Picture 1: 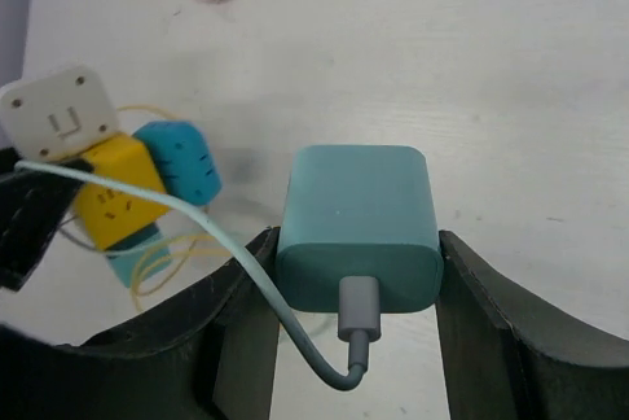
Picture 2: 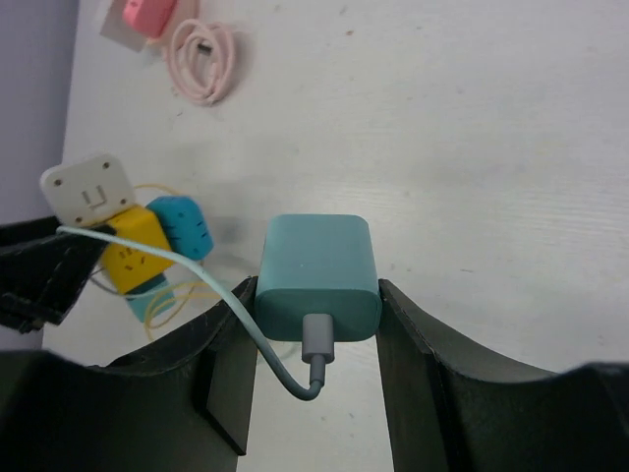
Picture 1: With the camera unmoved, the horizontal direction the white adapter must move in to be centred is right.
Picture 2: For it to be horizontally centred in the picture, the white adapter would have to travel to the right.
